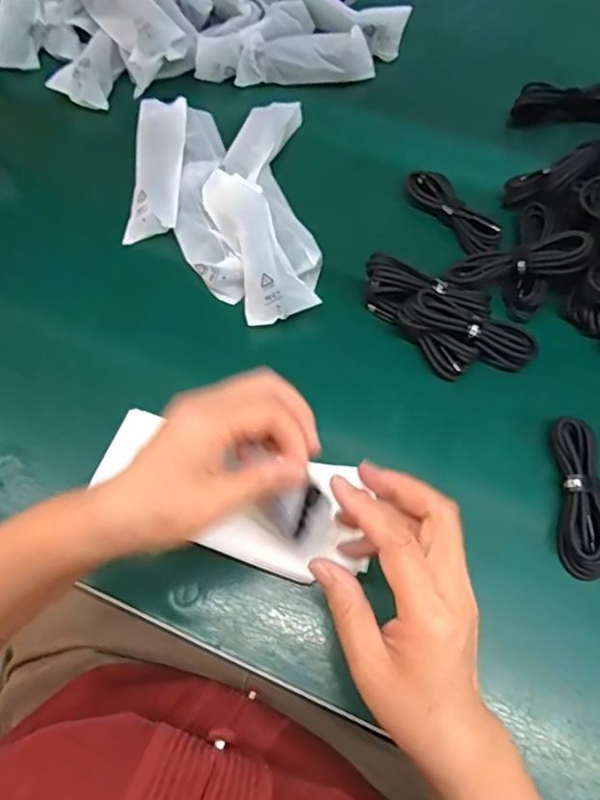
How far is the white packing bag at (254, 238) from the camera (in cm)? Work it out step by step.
Endpoints: (217, 169), (282, 320)
Real span: about 14.2 cm
Span in the image = sqrt((282 - 217)^2 + (320 - 169)^2) = 164 px
Focal length: about 560 px
Depth = focal length * real span / span in the image = 560 * 14.2 / 164 = 48.5 cm
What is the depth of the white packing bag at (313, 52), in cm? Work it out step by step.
Endpoints: (236, 68), (371, 56)
Real span: about 14.4 cm
Span in the image = sqrt((371 - 236)^2 + (68 - 56)^2) = 136 px
Depth = focal length * real span / span in the image = 560 * 14.4 / 136 = 59.3 cm
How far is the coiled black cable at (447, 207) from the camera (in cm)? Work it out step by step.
Endpoints: (410, 173), (495, 250)
Real span: about 10.5 cm
Span in the image = sqrt((495 - 410)^2 + (250 - 173)^2) = 115 px
Depth = focal length * real span / span in the image = 560 * 10.5 / 115 = 51.1 cm
